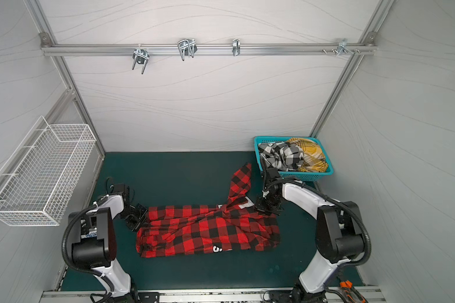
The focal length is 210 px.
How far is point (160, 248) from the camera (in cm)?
85.5
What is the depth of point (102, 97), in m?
1.01
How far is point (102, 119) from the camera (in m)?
1.10
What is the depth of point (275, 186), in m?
0.71
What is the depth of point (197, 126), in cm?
115.1
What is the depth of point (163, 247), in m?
0.86
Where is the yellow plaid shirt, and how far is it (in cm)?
(314, 160), 106.7 cm
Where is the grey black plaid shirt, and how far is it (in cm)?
(288, 154), 107.8 cm
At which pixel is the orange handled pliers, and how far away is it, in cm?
(343, 282), 78.6 cm
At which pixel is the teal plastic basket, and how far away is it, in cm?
(306, 176), 105.7 cm
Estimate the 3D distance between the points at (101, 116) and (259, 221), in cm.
92.5
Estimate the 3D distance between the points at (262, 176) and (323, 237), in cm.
34.4
